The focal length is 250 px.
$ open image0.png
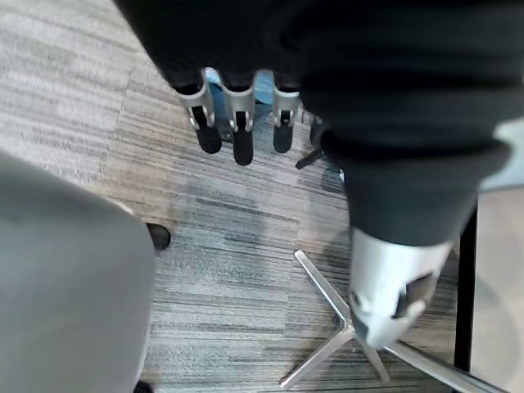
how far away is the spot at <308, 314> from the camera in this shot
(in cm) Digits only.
65.8
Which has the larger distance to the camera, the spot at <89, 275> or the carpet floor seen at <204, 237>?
carpet floor seen at <204, 237>
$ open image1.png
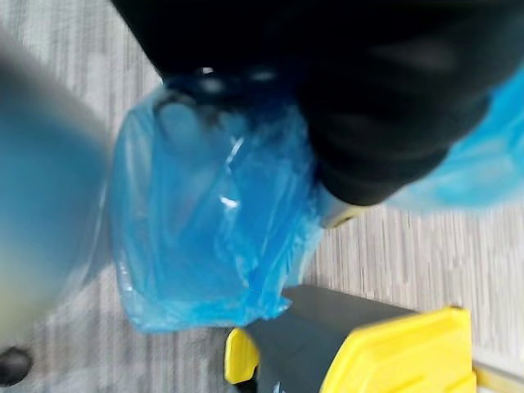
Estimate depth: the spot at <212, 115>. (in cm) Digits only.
7.6
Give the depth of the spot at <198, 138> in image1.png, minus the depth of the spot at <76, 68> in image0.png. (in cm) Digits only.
-44.3
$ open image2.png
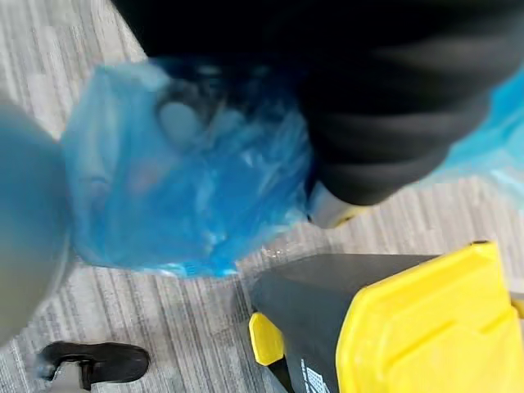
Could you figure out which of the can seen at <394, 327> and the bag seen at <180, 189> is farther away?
can
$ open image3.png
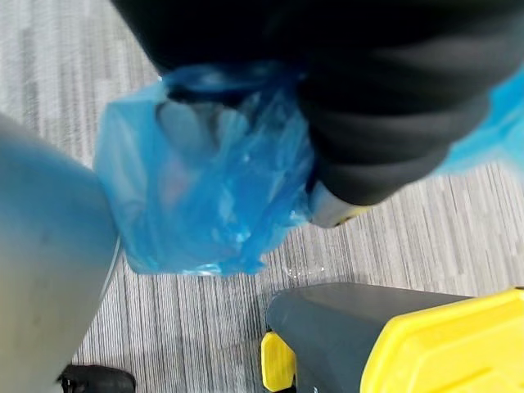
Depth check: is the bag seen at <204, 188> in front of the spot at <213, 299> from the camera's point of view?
Yes
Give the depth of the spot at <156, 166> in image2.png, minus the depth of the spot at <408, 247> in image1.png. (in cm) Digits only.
-95.3
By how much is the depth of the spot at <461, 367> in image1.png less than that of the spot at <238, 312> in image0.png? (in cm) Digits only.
18.7
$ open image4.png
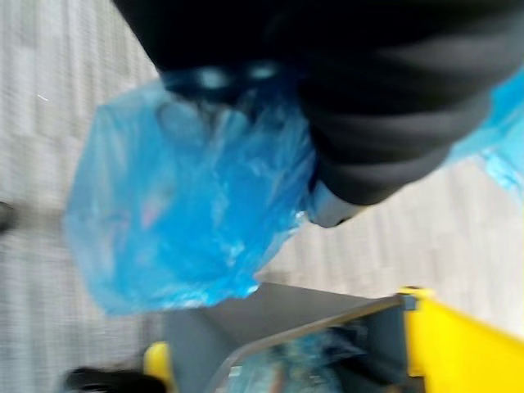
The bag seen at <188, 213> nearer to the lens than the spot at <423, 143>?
No
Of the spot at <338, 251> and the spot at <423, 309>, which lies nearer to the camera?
spot at <423, 309>
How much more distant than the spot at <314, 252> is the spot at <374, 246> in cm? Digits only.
13.6
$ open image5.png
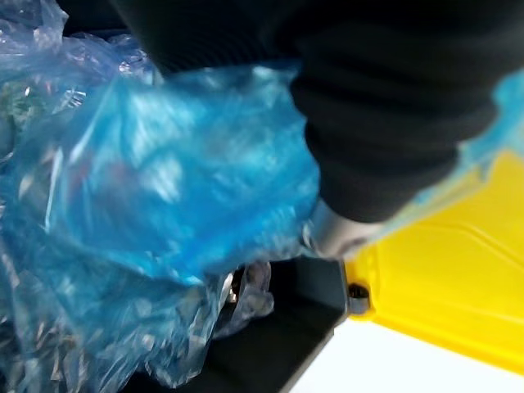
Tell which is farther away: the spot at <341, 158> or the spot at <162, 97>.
spot at <162, 97>
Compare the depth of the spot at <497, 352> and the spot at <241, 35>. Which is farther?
spot at <497, 352>
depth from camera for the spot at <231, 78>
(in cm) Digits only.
8.6
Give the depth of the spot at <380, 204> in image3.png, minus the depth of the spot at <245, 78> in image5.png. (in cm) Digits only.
72.6
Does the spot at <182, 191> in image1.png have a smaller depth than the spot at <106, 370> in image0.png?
Yes
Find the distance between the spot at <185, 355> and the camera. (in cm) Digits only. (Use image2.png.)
55.6
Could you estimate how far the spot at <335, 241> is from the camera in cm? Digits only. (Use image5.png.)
10.2
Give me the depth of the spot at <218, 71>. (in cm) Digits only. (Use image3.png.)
7.0
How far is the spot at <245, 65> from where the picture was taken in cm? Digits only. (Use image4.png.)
7.0
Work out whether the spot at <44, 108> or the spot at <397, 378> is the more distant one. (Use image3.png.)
spot at <44, 108>
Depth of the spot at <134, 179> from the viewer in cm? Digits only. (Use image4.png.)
8.0
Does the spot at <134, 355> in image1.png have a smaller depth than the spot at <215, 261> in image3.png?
No
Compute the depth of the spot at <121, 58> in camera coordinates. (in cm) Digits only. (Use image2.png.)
55.9
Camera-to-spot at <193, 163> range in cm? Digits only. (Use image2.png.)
7.7
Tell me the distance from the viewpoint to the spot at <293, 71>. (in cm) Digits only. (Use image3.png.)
6.8
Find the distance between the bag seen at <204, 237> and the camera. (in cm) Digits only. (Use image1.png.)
8.1
